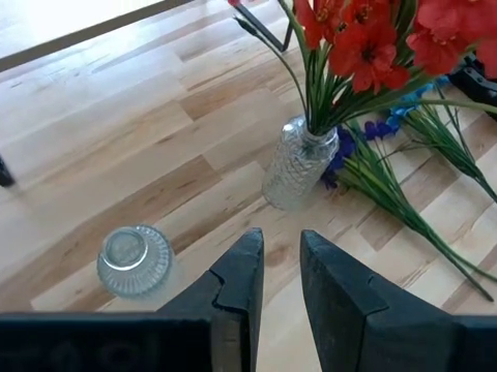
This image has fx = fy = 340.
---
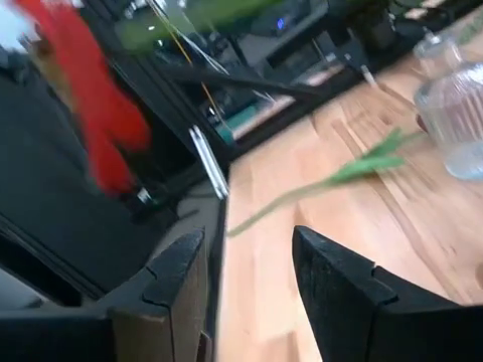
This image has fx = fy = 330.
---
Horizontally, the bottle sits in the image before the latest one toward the left.
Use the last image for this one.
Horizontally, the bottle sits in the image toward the right.
